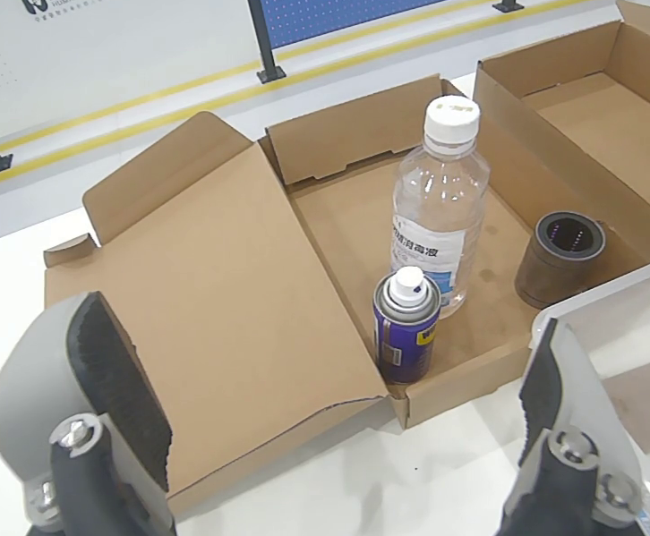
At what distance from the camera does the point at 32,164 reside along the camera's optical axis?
2.090m

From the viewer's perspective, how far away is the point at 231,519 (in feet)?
0.953

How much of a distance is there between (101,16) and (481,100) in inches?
81.62

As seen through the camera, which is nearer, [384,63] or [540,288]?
[540,288]

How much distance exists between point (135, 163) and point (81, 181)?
1828 mm

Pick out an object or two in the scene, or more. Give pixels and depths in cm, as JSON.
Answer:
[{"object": "bottle", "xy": [440, 202], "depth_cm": 27.2}, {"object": "open cardboard box", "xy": [231, 310], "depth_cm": 34.8}, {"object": "spray can", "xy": [405, 327], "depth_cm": 27.0}, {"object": "black sleeve", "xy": [561, 254], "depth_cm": 31.3}]

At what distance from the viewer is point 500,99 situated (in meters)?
0.475

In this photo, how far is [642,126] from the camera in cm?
49.6

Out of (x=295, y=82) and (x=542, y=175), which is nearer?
(x=542, y=175)

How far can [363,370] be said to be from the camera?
27.9cm

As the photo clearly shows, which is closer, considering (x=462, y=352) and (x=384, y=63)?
(x=462, y=352)

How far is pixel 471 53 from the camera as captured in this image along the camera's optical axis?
2.236 m

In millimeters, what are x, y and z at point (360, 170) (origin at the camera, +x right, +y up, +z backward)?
(41, 111, -499)

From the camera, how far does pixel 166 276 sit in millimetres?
399

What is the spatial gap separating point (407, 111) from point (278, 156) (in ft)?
0.501

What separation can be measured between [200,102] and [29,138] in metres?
0.911

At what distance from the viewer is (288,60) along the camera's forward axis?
7.741 ft

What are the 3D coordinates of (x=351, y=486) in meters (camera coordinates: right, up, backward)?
(0.019, -0.156, -0.295)
